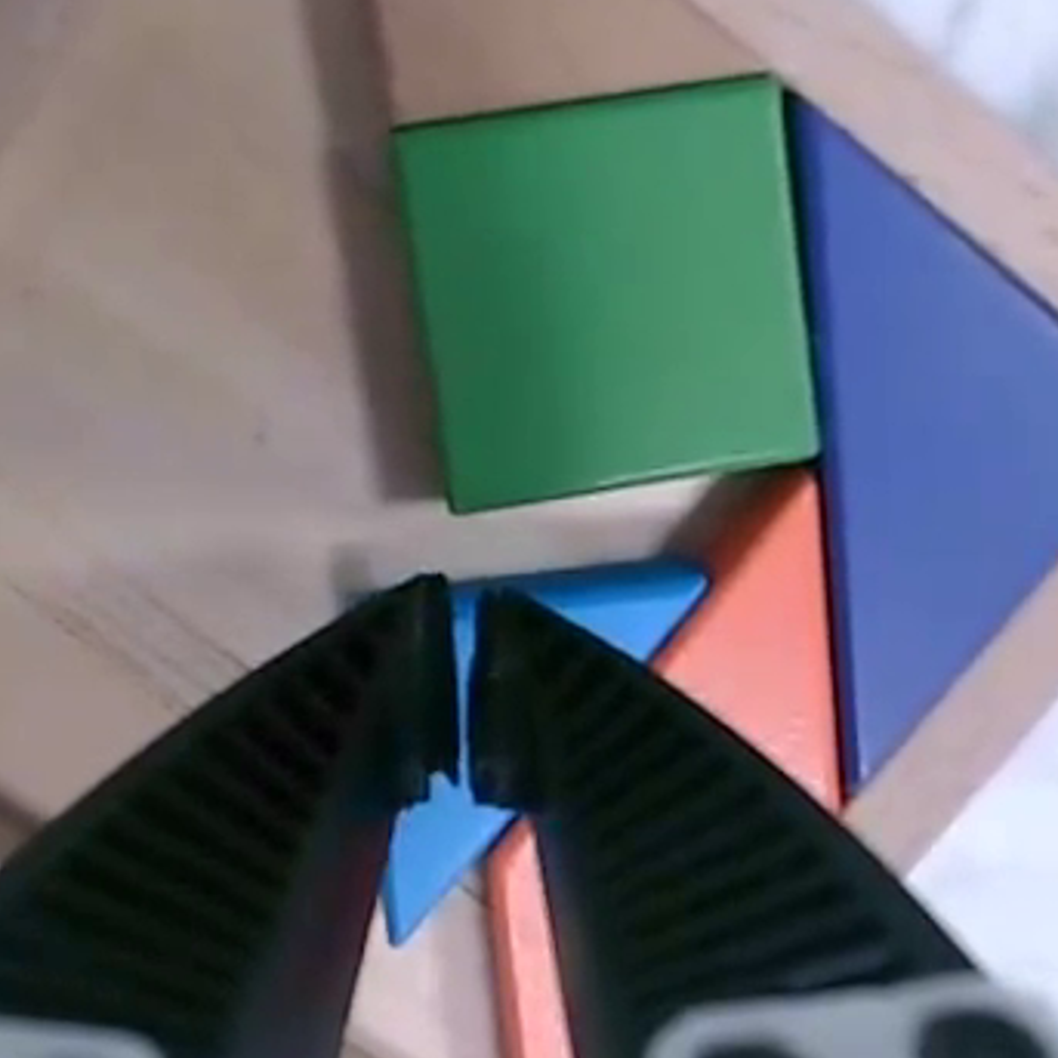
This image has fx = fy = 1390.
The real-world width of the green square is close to 3.4 centimeters.
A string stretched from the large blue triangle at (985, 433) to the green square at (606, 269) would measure 3.9 centimeters.
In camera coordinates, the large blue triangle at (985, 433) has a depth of 12.9 centimeters.
